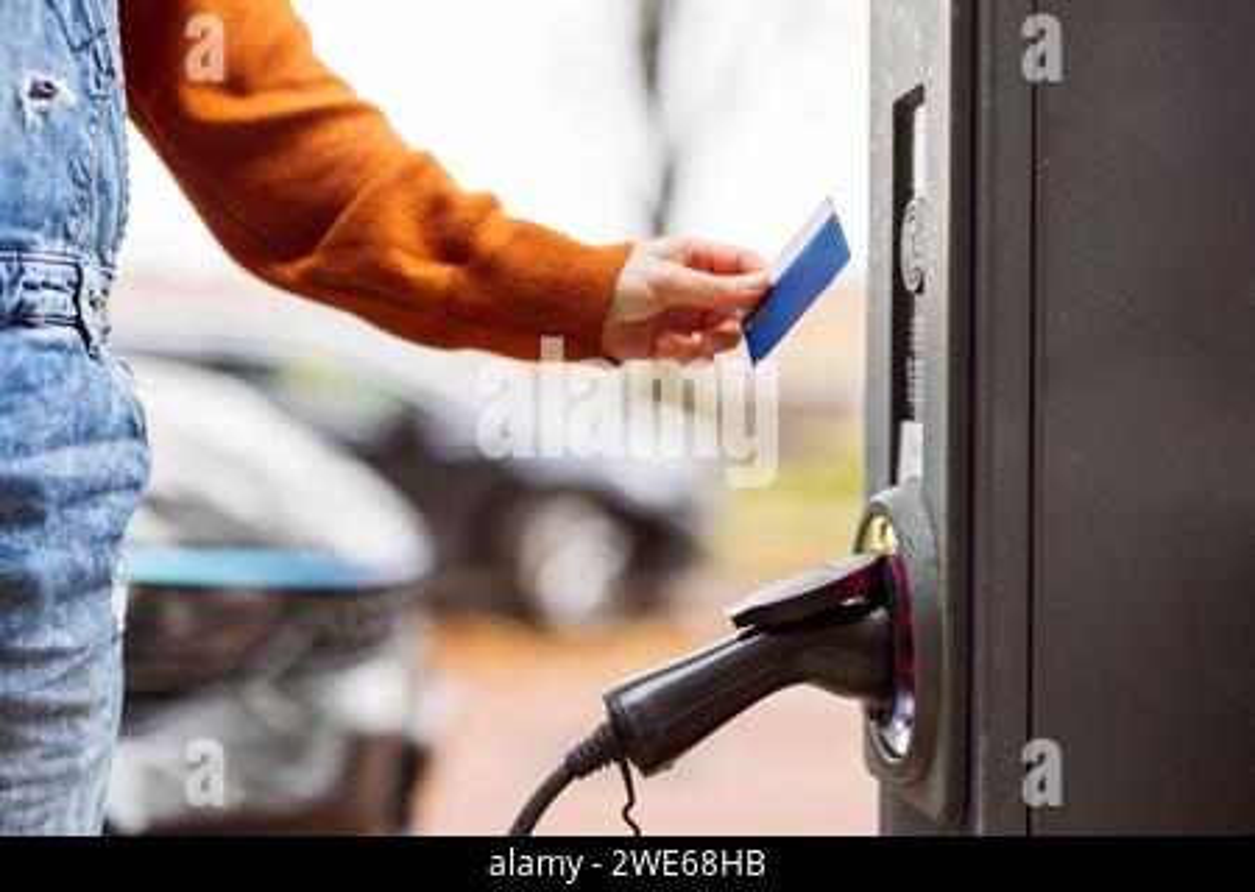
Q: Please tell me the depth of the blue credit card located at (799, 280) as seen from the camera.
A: 60.9 in.
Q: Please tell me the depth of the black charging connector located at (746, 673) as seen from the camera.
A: 60.2 in.
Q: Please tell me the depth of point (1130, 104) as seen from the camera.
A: 57.6 in.
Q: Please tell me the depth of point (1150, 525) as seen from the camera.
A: 57.7 in.
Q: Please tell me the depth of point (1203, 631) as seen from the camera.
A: 57.9 in.
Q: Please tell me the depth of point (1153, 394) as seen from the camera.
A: 57.7 in.
